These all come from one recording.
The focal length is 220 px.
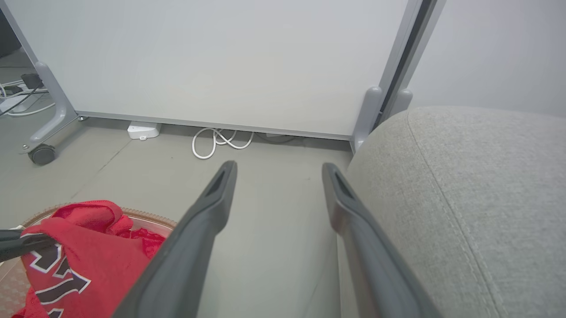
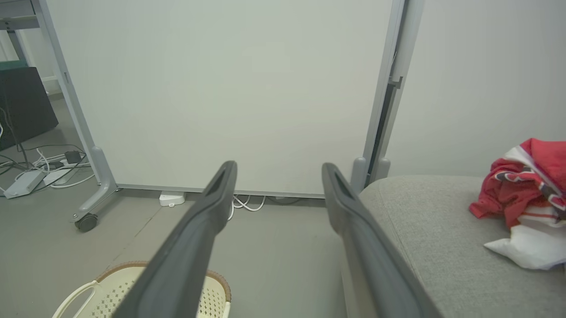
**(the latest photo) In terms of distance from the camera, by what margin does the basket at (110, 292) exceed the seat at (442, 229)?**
roughly 155 mm

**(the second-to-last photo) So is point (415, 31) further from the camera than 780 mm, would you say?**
no

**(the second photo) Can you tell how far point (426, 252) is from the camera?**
roughly 272 mm

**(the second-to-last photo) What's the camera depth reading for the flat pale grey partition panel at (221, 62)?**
roughly 556 mm

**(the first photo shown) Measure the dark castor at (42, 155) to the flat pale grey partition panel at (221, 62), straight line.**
roughly 617 mm

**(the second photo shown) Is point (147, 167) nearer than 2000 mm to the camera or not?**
yes

